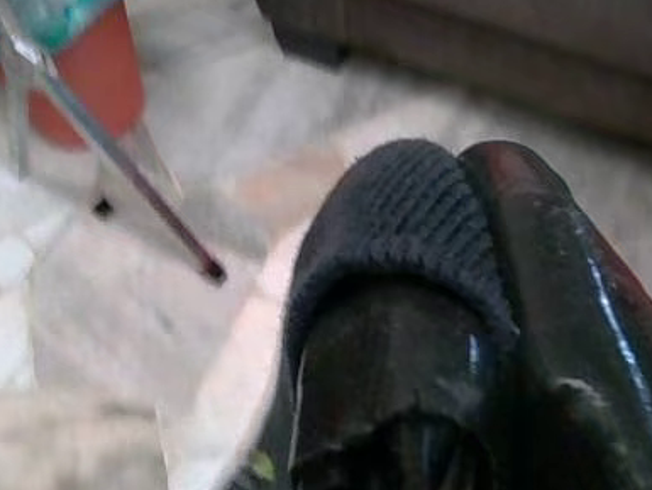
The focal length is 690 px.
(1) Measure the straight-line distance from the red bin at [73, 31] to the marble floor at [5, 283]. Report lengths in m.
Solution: Estimated: 0.356 m.
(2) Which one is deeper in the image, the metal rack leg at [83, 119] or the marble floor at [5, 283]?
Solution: The farther one is the marble floor.
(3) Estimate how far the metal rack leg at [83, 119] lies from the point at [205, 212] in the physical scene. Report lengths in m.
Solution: Close to 0.255 m.
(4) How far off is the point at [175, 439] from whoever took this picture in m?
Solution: 0.812 m.
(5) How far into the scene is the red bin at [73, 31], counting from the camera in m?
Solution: About 0.881 m from the camera.
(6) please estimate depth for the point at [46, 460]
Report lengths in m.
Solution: That's 0.810 m.
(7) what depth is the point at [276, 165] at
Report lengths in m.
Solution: 1.054 m from the camera.
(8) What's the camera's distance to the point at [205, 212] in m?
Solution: 1.006 m or so.
